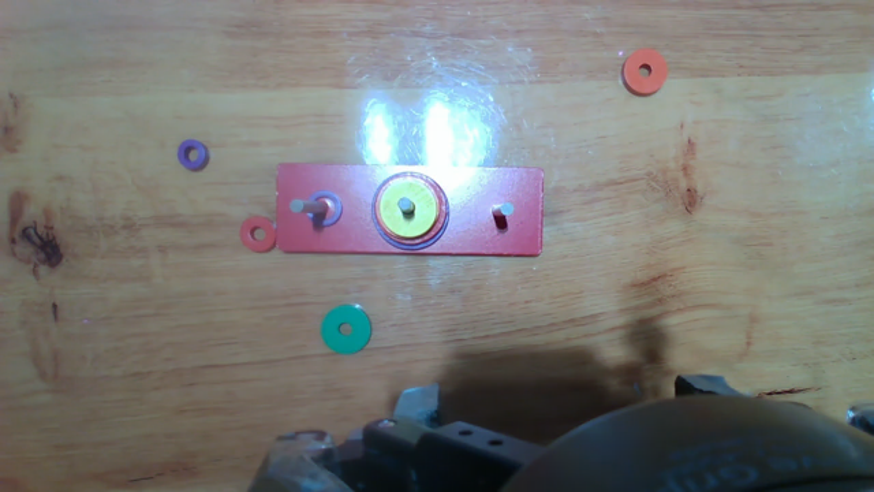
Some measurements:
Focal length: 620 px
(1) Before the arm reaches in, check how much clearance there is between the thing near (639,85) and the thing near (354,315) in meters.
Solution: 0.235 m
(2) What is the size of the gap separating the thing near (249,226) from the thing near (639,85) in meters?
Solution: 0.257 m
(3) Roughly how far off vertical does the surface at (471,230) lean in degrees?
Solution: 88 degrees
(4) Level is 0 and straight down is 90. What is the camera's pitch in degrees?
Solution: 88 degrees
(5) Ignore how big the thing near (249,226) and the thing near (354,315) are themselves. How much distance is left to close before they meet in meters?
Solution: 0.059 m
